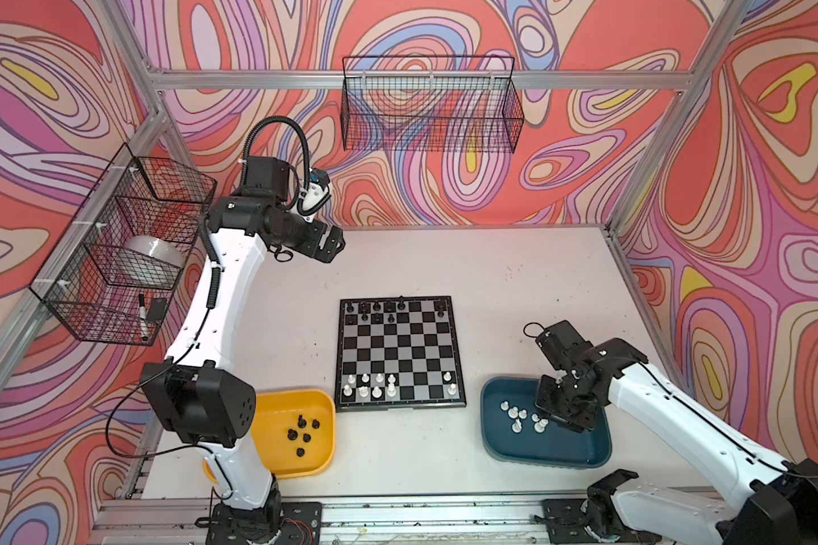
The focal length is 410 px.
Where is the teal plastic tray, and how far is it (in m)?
(512, 434), 0.857 m
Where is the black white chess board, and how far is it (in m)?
(394, 353), 0.956 m
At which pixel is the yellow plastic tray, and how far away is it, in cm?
(295, 431), 85.0 cm
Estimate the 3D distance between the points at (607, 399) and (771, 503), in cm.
19.7
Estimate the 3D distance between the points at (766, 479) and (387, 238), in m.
1.00
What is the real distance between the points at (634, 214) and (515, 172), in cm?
37.6
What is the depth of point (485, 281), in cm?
112.1
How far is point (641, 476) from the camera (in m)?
0.67
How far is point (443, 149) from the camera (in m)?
1.10
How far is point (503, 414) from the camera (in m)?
0.88
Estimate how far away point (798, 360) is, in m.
0.70
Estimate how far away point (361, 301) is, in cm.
102.9
